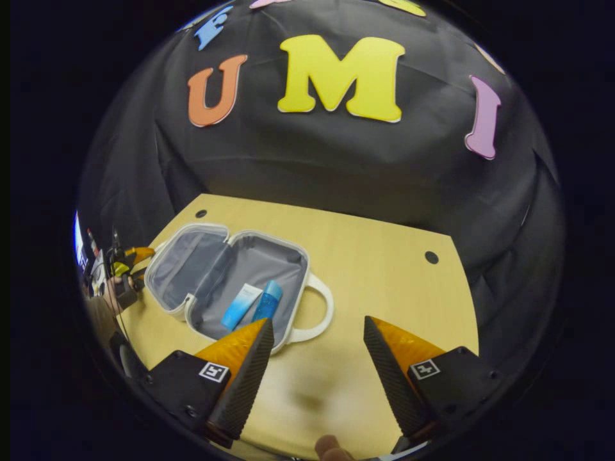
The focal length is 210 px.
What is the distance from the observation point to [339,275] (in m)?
0.505

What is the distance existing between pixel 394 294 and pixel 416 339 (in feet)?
1.329

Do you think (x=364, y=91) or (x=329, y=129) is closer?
(x=364, y=91)

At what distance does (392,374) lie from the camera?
0.073 metres

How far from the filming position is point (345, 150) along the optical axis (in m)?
0.553

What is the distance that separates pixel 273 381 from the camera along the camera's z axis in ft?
0.887

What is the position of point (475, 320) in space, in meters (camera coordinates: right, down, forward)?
(0.467, 0.288, 0.357)

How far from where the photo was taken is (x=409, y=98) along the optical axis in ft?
1.245

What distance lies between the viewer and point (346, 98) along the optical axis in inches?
17.42

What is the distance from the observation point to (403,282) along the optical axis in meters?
0.488

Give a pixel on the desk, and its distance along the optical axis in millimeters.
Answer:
(382, 269), 527 millimeters

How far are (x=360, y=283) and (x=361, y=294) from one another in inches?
1.45

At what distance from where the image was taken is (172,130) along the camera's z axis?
0.706 meters

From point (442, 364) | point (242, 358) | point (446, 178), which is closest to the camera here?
point (442, 364)

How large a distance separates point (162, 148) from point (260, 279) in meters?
0.999

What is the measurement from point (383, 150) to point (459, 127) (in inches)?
10.41

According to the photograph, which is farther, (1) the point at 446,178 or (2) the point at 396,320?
(1) the point at 446,178

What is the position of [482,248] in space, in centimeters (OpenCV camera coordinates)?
(81.6, 9.3, 67.1)
